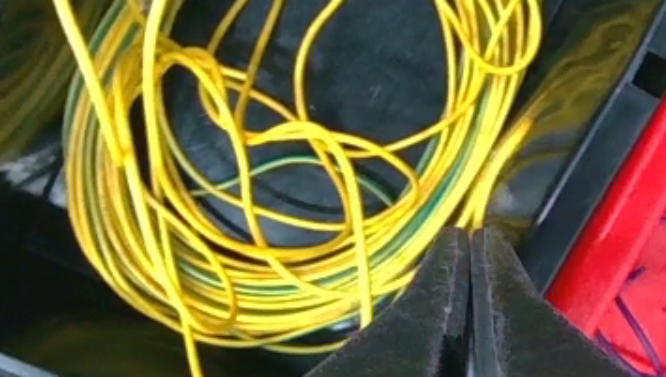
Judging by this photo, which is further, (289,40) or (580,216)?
(289,40)

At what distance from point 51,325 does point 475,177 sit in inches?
4.44

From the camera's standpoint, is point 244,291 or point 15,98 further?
point 244,291

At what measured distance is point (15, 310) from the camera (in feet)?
0.717

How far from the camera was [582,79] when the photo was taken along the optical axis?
166 millimetres

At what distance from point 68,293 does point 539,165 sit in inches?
5.23

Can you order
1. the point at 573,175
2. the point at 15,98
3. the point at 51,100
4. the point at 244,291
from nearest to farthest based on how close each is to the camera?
the point at 573,175 < the point at 15,98 < the point at 51,100 < the point at 244,291

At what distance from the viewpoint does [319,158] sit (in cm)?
22.4

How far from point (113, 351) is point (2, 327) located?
0.084 feet

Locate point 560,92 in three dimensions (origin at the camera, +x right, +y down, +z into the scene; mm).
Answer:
(52, -22, 181)

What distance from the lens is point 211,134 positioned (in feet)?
0.739

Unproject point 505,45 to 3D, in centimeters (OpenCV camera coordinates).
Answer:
(4.4, -3.6, 20.2)

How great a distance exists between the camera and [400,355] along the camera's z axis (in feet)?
0.285

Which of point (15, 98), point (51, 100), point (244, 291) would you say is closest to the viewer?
point (15, 98)

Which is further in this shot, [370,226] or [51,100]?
[370,226]

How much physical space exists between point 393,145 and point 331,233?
3.0cm

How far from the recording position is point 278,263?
22.4 centimetres

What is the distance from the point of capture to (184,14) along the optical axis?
0.217m

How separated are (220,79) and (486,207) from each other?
0.234ft

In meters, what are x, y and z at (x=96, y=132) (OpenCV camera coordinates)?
(-0.055, -0.014, 0.206)

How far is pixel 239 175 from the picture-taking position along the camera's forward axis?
0.209m

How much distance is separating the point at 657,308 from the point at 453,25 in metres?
0.104

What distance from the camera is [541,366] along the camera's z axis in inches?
3.19
